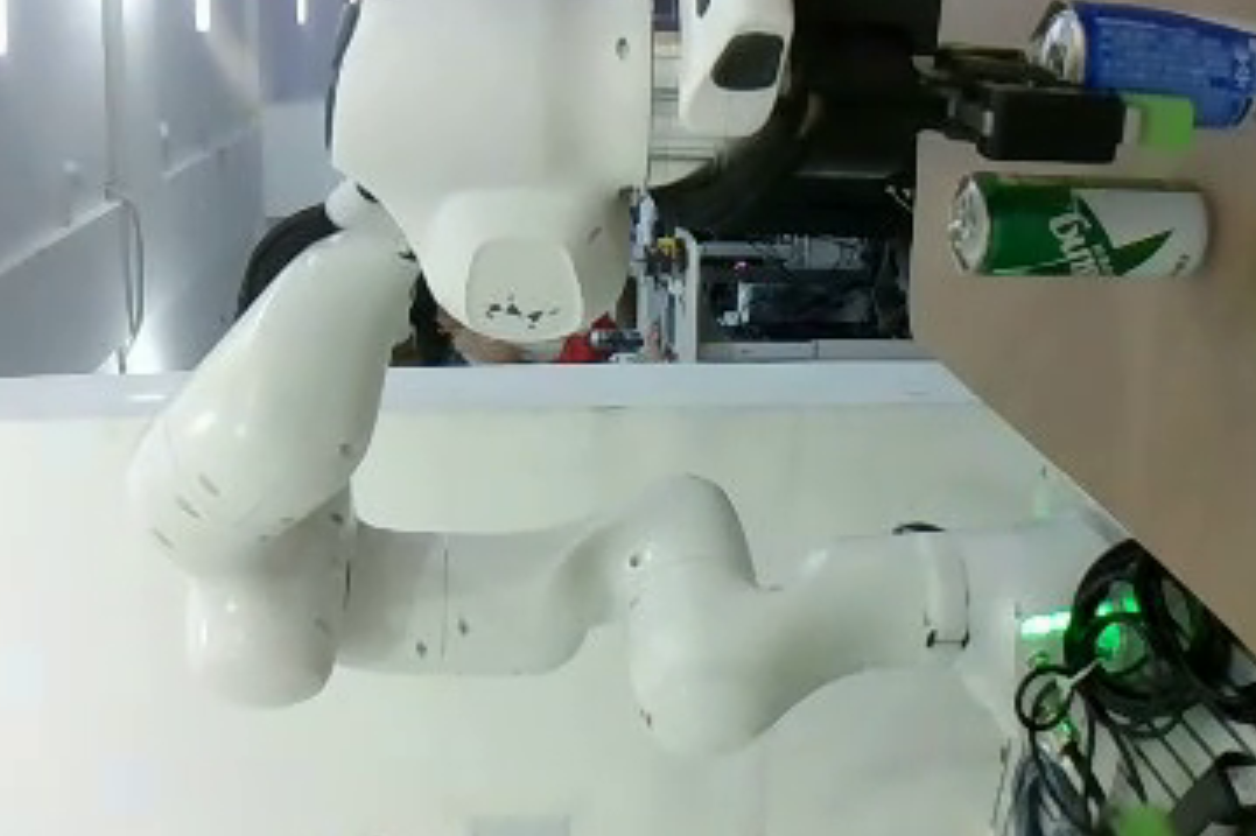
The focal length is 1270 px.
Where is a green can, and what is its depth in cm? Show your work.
Pixel: (1082, 225)
Opposite edges: (1077, 279), (1083, 185)
Size in the image = sqrt((1083 - 1077)^2 + (279 - 185)^2) = 94 px
Actual size: about 4.6 cm
Depth = focal length * actual size / size in the image = 1270 * 4.6 / 94 = 62.1 cm
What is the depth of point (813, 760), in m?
2.116
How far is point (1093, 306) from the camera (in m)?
0.722
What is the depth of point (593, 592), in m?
0.940
